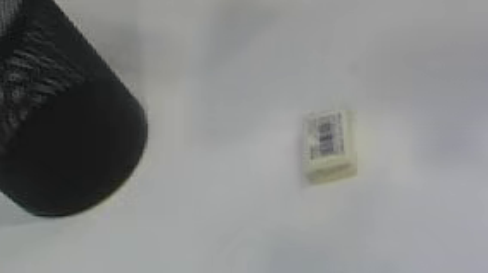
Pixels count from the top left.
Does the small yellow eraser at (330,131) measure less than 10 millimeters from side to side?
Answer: No.
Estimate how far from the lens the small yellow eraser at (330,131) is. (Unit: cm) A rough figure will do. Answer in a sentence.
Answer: The camera is separated from the small yellow eraser at (330,131) by 38 centimeters.
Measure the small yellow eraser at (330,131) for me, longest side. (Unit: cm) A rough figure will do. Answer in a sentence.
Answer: The estimate for the length of the small yellow eraser at (330,131) is 3 centimeters.
